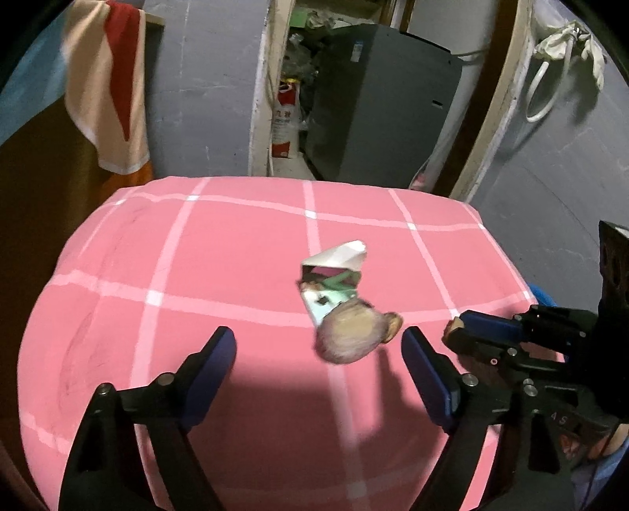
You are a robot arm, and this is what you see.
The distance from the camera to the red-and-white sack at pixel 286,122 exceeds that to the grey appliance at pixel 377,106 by 18in.
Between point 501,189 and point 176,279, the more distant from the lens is point 501,189.
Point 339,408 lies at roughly 4in from the camera.
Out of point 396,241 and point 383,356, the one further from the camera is point 396,241.
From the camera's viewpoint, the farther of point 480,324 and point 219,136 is point 219,136.
